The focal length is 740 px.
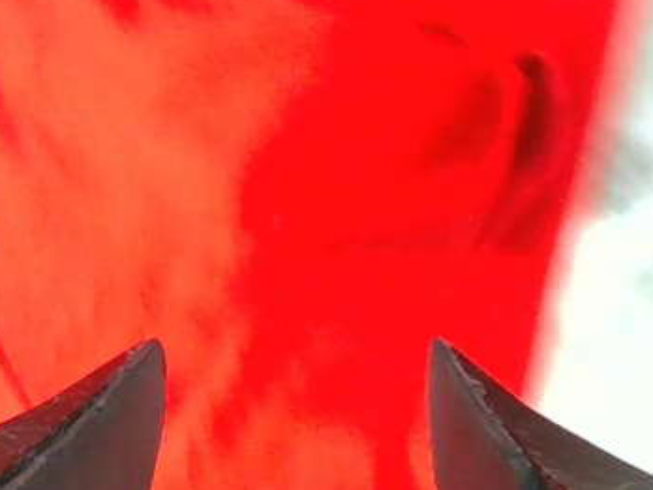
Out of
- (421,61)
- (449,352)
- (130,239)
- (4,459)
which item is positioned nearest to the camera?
(4,459)

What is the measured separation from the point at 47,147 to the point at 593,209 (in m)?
0.141

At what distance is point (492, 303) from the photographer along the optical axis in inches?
7.59

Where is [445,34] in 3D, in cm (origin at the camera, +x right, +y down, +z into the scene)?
(2.8, -4.9, 17.3)

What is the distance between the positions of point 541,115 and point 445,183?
0.028 m

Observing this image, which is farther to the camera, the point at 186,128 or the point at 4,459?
the point at 186,128

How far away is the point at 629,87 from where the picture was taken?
6.77 inches

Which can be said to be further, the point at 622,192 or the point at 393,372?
the point at 393,372

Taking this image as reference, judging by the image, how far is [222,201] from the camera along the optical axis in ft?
0.632

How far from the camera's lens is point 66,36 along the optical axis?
7.26 inches

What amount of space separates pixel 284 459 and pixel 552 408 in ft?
0.256

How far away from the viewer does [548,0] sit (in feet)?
0.552

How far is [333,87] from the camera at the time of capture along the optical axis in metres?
0.180

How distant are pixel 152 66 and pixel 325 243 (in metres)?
0.062

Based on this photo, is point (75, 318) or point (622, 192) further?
point (75, 318)

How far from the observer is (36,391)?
0.219 meters

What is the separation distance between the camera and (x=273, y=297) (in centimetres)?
20.0

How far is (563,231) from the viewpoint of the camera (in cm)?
18.4

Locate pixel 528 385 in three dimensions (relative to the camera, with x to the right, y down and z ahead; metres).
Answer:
(0.055, 0.038, 0.199)

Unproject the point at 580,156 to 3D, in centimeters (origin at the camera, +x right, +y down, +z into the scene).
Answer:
(6.1, -2.1, 17.8)

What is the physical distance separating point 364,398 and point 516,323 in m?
0.047

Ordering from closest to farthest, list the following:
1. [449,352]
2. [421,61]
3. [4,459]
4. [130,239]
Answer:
1. [4,459]
2. [449,352]
3. [421,61]
4. [130,239]

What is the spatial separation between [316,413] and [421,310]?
4.4 centimetres
